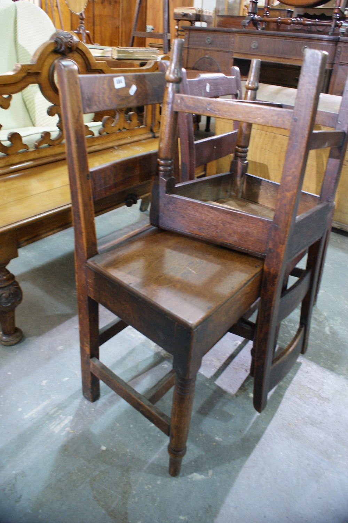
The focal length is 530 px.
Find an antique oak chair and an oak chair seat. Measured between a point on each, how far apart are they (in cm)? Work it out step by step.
Antique oak chair: pixel (144, 268), depth ≈ 137.5 cm
Oak chair seat: pixel (174, 283), depth ≈ 131.9 cm
Offset in the image plane ≈ 8.7 cm
Depth offset = 137.5 − 131.9 = 5.6 cm
Distance = √(offset in the image plane² + depth offset²) = √(8.7² + 5.6²) = 10.3 cm
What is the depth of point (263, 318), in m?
1.44
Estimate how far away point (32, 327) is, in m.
1.97
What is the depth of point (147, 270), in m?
1.36
